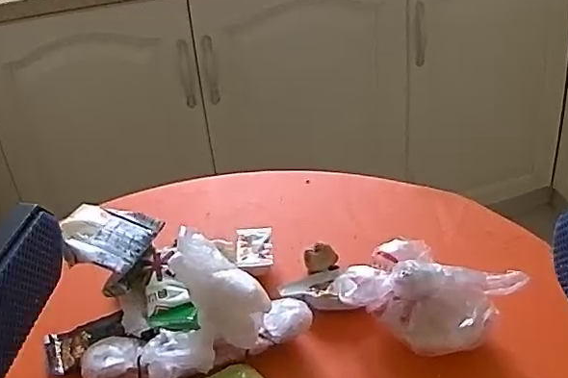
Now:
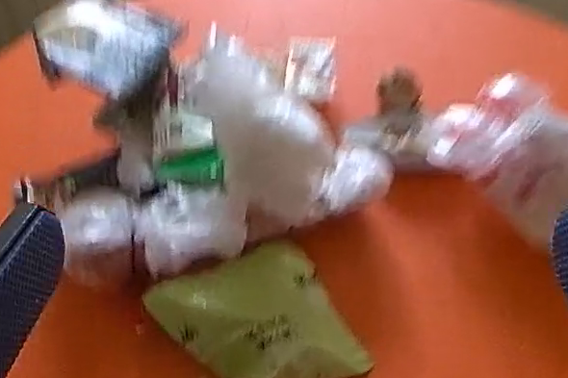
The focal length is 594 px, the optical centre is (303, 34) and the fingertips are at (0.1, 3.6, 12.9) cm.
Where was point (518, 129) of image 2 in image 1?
[396, 274]
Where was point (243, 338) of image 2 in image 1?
out of view
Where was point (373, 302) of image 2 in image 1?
out of view
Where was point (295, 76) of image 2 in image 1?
[242, 254]
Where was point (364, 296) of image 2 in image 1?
out of view
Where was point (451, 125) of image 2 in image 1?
[354, 277]
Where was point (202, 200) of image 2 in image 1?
[184, 335]
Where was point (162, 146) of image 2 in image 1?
[153, 304]
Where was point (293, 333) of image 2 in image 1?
out of view
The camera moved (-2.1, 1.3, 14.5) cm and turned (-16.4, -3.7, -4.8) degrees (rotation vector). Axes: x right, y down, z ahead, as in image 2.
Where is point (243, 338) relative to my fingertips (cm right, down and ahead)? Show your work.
Same point in image 1: out of view, so can't triangulate
Estimated depth ≈ 23.1 cm
Right of the camera ≈ -2.6 cm
Down from the camera ≈ 13.1 cm
Offset = (right, down, depth) - fingertips = (-2.6, 13.1, 23.1) - (0.1, 3.6, 12.9) = (-2.7, 9.5, 10.2) cm
Between the fingers? no
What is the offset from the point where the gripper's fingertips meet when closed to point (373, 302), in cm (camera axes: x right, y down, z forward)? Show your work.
Same point in image 1: out of view, so can't triangulate
Estimated depth ≈ 25.9 cm
Right of the camera ≈ 3.3 cm
Down from the camera ≈ 12.7 cm
Offset = (right, down, depth) - fingertips = (3.3, 12.7, 25.9) - (0.1, 3.6, 12.9) = (3.2, 9.1, 13.0) cm
Between the fingers? no
